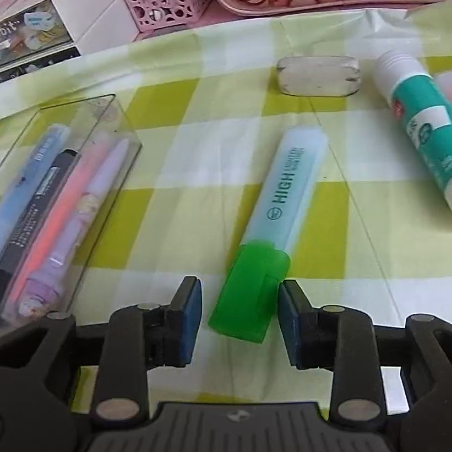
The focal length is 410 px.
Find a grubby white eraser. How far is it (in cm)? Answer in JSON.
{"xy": [317, 74], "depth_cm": 23.7}
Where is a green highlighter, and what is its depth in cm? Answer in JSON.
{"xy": [278, 206], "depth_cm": 18.8}
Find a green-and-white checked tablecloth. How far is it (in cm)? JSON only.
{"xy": [426, 277], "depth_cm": 15.6}
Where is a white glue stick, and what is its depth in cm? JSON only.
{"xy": [437, 141], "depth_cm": 16.9}
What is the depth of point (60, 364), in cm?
7.0
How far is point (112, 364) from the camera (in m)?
0.068
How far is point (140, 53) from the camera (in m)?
0.302
